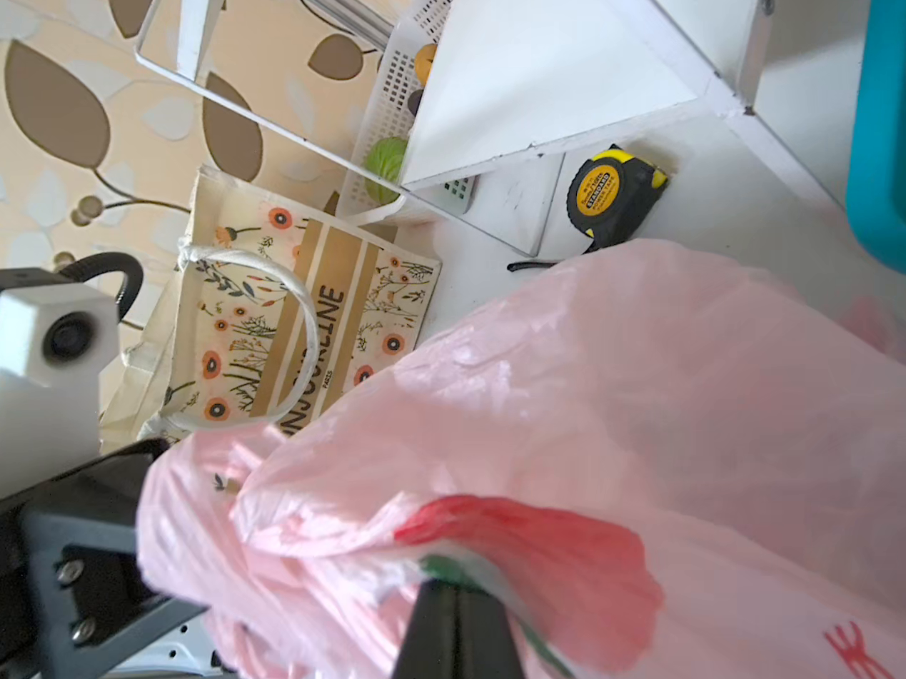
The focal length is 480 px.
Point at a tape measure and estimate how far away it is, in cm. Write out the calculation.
Position in the image: (618, 185)
Edges: (574, 177), (641, 223)
Size in the image = sqrt((641 - 574)**2 + (223 - 177)**2) = 81 px
Physical size ~ 6.9 cm
Depth = focal length * physical size / size in the image = 480 * 6.9 / 81 = 40.9 cm
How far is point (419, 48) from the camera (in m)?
0.81
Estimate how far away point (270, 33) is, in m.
0.76
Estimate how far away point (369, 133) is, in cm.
77.7
